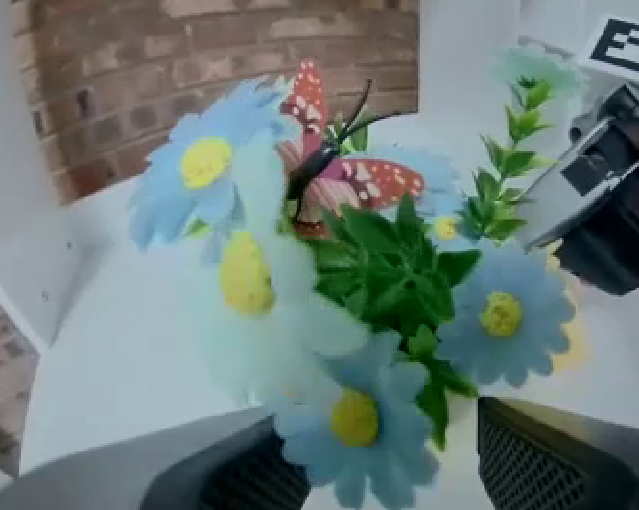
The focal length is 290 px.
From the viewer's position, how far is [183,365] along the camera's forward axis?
23.3cm

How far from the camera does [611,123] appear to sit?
9.8 centimetres

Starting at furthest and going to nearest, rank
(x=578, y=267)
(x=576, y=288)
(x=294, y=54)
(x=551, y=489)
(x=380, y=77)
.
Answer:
(x=380, y=77), (x=294, y=54), (x=576, y=288), (x=578, y=267), (x=551, y=489)

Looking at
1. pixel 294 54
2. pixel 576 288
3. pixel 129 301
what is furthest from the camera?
pixel 294 54

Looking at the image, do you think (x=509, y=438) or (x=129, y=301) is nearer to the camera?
(x=509, y=438)

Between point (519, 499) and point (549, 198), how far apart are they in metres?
0.14

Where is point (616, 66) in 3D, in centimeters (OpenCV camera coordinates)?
(15.4, -11.0, 8.8)

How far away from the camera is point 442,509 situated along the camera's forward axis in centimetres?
11.3

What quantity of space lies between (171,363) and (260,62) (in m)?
0.52

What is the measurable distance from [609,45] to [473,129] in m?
0.42

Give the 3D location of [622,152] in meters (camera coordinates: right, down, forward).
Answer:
(0.155, -0.058, 0.095)

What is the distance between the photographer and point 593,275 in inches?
5.29

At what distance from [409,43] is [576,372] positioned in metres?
0.74

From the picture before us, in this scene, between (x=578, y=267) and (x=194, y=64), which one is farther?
(x=194, y=64)

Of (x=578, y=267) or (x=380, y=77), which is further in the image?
(x=380, y=77)

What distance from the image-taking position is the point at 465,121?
0.49m

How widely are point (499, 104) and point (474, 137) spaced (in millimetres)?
84

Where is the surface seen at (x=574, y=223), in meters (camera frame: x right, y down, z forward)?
(0.133, -0.018, 0.115)

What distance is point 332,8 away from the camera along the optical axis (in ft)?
1.61

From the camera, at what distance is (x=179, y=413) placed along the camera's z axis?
19.8 centimetres

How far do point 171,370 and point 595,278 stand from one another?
0.33m

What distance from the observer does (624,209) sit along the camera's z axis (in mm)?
113

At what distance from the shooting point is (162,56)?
0.43m
